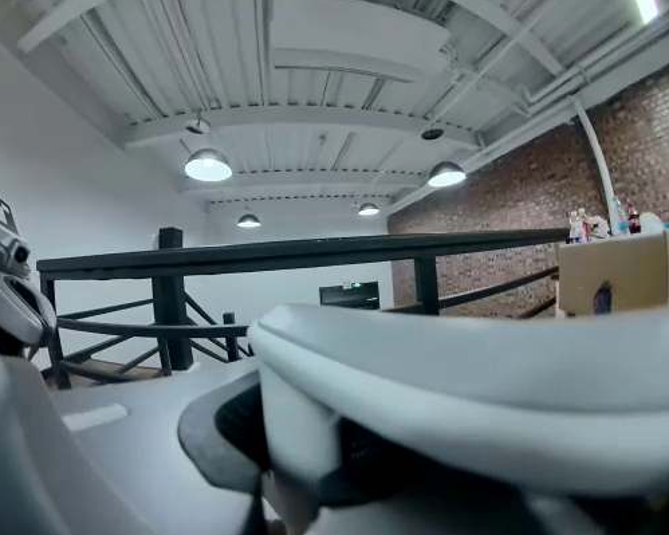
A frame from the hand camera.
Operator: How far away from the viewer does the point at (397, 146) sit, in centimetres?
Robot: 344.0 centimetres
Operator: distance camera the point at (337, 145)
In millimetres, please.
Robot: 3281 millimetres
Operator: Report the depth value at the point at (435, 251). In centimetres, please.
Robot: 63.8 centimetres
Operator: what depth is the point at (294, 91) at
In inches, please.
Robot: 75.4 inches
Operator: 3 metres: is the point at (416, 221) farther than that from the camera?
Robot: yes
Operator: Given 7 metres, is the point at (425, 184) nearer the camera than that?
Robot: yes
